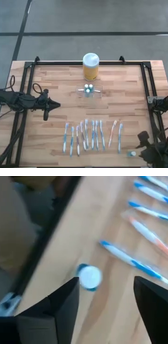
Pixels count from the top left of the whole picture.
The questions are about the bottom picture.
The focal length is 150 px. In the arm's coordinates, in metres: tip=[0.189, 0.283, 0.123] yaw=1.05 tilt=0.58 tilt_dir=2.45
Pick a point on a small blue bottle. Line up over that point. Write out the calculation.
Small blue bottle: pixel (88, 277)
Spot straight below the gripper: (100, 286)
Gap right in the picture ≈ -0.012 m
Gap up in the picture ≈ 0.009 m
Picture right, in the arm's axes = (cos(yaw), sin(yaw)) = (cos(1.05), sin(1.05)) = (0.498, 0.867)
Picture up, in the arm's axes = (-sin(yaw), cos(yaw)) = (-0.867, 0.498)
Move = gap right · picture right + gap up · picture up = -0.012 · (0.498, 0.867) + 0.009 · (-0.867, 0.498) = (-0.014, -0.006) m
Target = tip + move = (0.189, 0.283) + (-0.014, -0.006) = (0.175, 0.277) m
Distance to move = √((-0.014)² + (-0.006)²) = 0.015 m
Lined up before moving (within 0.02 m)? 0.015 < 0.02, so yes
